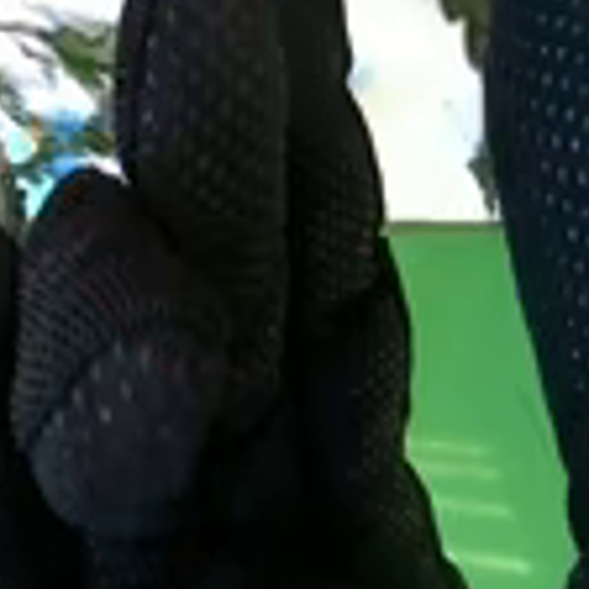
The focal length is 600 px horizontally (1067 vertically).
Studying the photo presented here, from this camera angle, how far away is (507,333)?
0.872 metres

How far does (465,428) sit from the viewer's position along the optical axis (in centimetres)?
88.0

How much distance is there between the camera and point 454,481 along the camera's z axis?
2.881 feet

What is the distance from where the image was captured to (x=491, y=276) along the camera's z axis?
879mm

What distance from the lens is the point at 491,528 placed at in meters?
0.863

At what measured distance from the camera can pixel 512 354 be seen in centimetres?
87.0

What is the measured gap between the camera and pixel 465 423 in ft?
2.890
